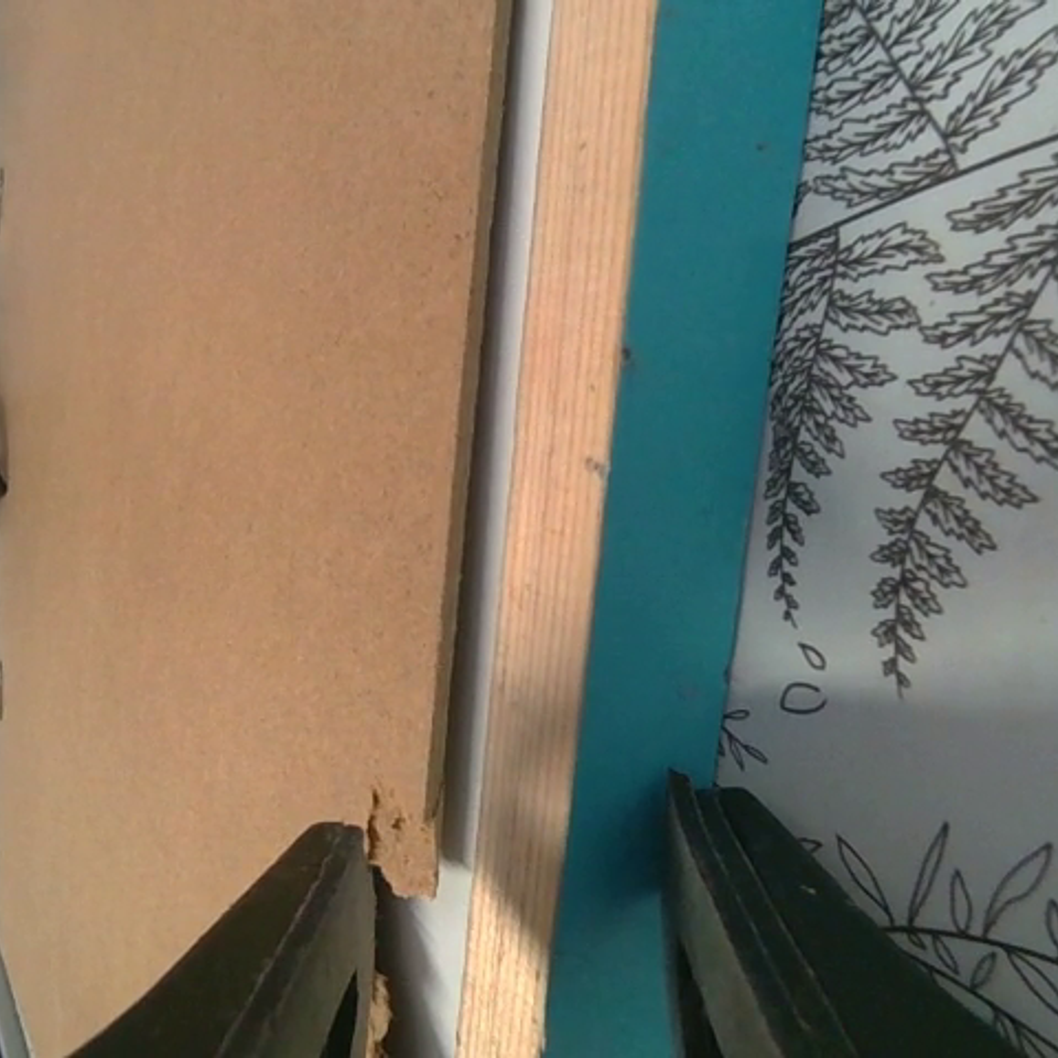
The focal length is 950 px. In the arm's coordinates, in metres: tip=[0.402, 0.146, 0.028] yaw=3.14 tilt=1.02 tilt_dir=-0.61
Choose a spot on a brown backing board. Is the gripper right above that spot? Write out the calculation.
Brown backing board: at (245, 144)
Going straight down, the gripper lands at: (513, 874)
Error right in the image ≈ -0.074 m
Error up in the image ≈ 0.105 m
Image right, in the arm's axes = (cos(yaw), sin(yaw)) = (cos(3.14), sin(3.14)) = (-1.000, 0.002)
Image up, in the arm's axes = (-sin(yaw), cos(yaw)) = (-0.002, -1.000)
Move = error right * image right + error up * image up = -0.074 * (-1.000, 0.002) + 0.105 * (-0.002, -1.000) = (0.074, -0.105) m
Goal = tip + move = (0.402, 0.146) + (0.074, -0.105) = (0.476, 0.041) m
Distance to move = sqrt(0.074^2 + (-0.105)^2) = 0.128 m
Lined up (within 0.02 m)? 0.128 >= 0.02, so no
